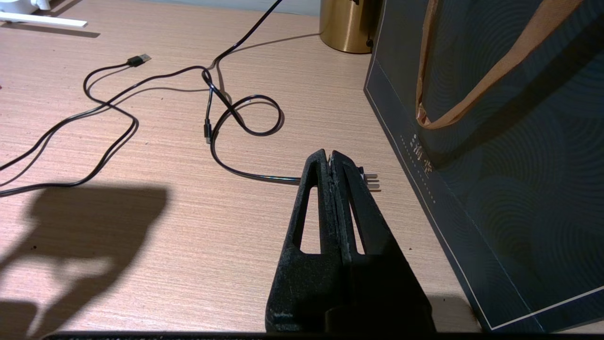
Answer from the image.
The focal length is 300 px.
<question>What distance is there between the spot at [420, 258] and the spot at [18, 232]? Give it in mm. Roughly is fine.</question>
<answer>399 millimetres.</answer>
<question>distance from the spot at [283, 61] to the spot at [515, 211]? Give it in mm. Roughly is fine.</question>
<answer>394 millimetres.</answer>
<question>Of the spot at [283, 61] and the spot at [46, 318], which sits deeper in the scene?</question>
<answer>The spot at [283, 61].</answer>
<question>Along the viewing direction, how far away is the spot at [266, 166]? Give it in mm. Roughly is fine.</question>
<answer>361 millimetres.</answer>
